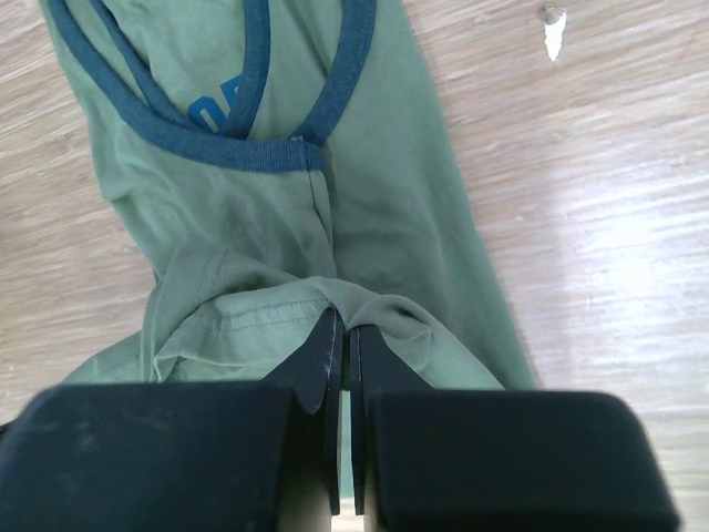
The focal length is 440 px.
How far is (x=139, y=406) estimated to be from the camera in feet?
0.110

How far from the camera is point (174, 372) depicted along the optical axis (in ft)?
0.635

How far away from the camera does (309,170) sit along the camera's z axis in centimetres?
23.2

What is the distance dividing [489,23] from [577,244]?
0.121 metres

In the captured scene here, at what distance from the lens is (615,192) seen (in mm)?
218

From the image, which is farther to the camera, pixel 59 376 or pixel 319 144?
pixel 59 376

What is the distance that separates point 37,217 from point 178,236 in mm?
139

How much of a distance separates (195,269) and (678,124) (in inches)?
9.35

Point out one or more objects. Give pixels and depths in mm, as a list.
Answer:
- navy neckline (237, 149): 235 mm

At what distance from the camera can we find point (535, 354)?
0.823 feet

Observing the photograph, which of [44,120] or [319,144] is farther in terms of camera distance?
[44,120]

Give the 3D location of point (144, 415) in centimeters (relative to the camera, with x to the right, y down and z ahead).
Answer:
(-1.6, 1.2, 3.3)

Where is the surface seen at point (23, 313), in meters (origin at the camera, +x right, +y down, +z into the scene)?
(-0.274, 0.039, 0.354)

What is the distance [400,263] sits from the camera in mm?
247

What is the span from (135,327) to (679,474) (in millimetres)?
369

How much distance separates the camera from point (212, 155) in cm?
24.3

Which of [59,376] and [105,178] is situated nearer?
[105,178]

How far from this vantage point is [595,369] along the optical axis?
24.4 cm
